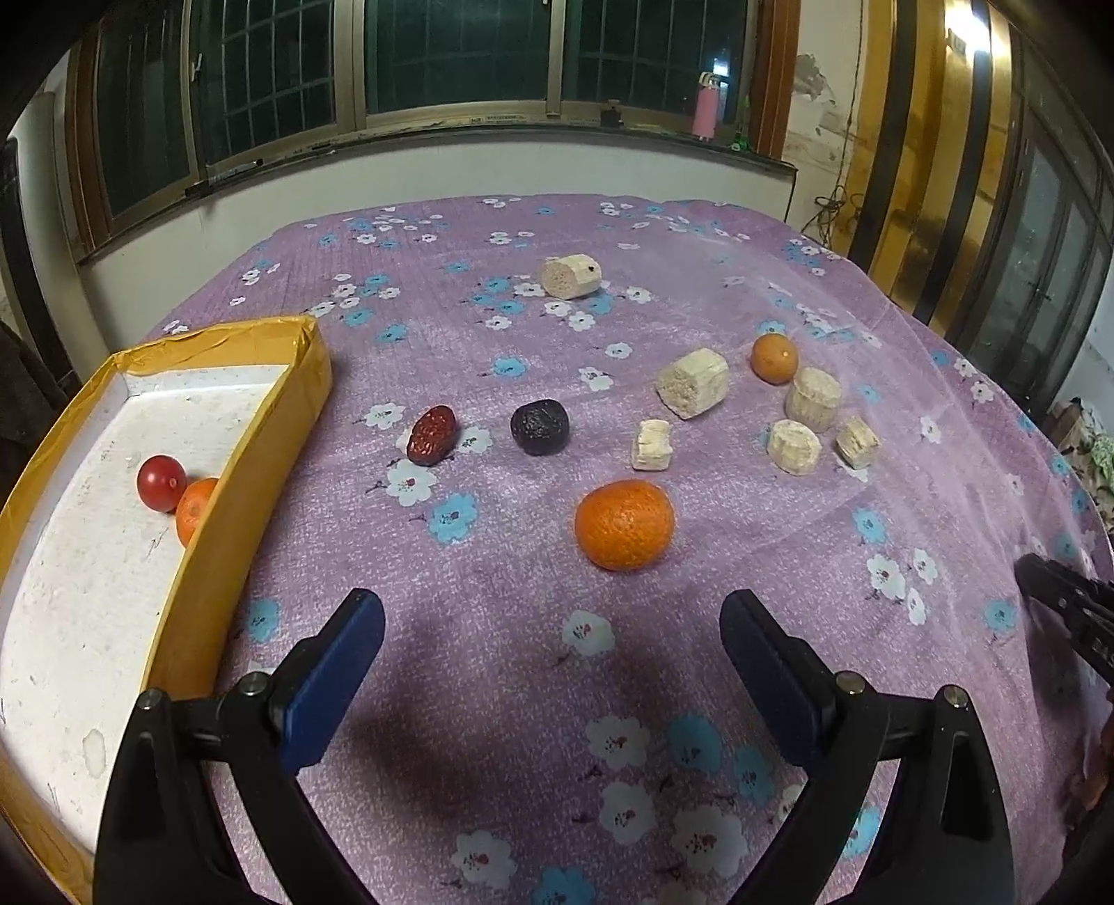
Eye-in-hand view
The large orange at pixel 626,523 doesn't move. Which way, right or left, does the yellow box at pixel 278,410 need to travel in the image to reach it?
right
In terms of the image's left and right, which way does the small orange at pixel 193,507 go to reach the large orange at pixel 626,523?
right
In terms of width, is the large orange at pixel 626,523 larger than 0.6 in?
yes
